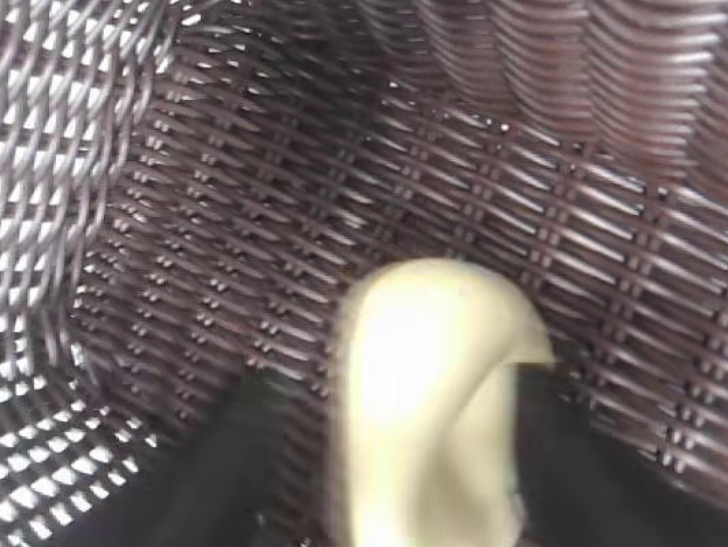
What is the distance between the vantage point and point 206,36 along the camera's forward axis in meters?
0.20

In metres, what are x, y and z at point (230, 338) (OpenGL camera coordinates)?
(-0.037, -0.018, -0.196)

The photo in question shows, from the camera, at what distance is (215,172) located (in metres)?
0.20

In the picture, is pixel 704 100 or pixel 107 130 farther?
pixel 107 130

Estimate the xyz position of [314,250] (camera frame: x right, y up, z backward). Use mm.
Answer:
(-13, 6, -190)

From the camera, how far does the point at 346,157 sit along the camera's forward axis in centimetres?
19.0

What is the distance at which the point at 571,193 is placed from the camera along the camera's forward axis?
0.17 metres

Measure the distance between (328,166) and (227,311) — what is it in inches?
1.94

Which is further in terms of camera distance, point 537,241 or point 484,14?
point 537,241

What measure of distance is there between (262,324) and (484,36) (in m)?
0.10

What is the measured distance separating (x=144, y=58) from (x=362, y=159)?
0.07 metres

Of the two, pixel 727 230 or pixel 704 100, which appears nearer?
pixel 704 100

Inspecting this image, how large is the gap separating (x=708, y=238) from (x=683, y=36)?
0.07 metres

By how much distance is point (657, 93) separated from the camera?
0.12 meters

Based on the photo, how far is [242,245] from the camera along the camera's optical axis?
19.7 centimetres

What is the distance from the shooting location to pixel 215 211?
200 millimetres

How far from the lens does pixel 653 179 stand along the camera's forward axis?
0.538ft

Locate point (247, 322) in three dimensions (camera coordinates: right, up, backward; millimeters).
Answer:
(-32, -13, -195)

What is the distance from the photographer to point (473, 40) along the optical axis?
0.14m

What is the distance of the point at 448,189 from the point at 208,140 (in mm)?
73
